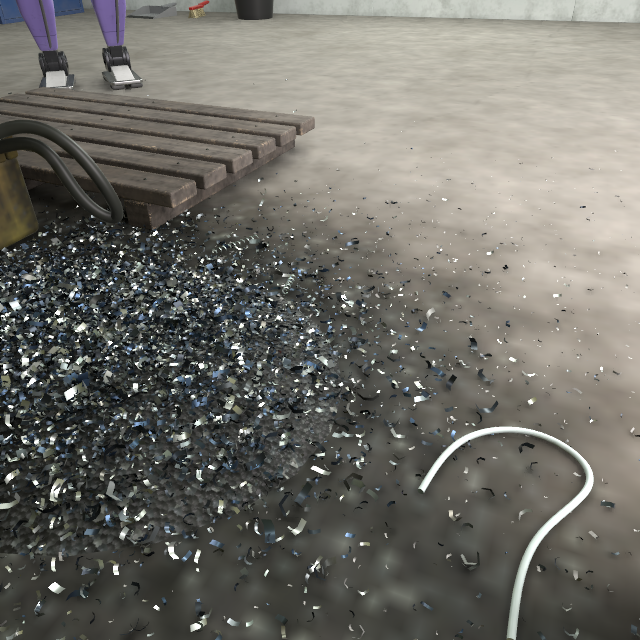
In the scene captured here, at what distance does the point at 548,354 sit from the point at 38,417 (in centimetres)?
51.0

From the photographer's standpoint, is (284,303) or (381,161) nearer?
(284,303)

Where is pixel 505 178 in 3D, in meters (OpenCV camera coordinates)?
(0.346, -0.264, 1.048)

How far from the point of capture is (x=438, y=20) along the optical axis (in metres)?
3.090

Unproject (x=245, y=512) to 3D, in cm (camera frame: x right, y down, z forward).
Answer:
(-5.9, 15.2, 44.4)

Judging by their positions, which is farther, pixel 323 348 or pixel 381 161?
pixel 381 161

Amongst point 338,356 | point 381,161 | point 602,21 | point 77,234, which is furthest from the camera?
point 602,21

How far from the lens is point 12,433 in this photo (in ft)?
1.603

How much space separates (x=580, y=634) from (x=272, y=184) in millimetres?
859

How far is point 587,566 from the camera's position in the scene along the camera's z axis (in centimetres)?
40.1

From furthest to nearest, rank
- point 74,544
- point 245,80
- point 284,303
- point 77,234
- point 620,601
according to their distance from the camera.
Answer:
point 245,80 > point 77,234 > point 284,303 > point 74,544 > point 620,601

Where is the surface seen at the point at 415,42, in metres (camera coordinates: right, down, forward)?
(0.416, -1.210, 2.447)

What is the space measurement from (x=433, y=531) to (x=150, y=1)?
14.090 feet

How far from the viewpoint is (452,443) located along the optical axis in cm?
49.5

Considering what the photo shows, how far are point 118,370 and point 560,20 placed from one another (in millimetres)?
3277

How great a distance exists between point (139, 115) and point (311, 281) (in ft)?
2.343

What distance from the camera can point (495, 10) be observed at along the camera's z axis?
306.4 centimetres

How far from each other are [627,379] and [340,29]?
9.046ft

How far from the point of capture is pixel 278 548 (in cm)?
41.7

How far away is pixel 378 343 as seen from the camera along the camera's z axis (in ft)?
2.057

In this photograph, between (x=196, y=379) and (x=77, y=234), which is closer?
(x=196, y=379)

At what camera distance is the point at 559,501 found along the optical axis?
44.7 cm

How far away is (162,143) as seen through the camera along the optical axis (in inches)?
40.68
